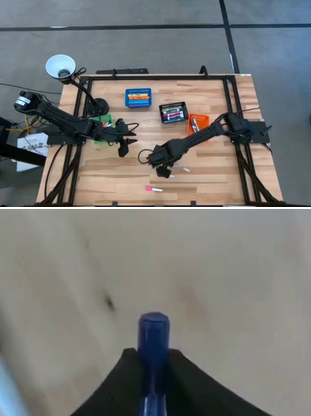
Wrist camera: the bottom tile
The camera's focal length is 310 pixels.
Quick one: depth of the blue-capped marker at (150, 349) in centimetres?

Somewhere near 10.1 cm.

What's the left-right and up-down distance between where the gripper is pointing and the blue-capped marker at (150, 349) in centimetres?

Translate 0.1 cm to the left and 0.7 cm up.

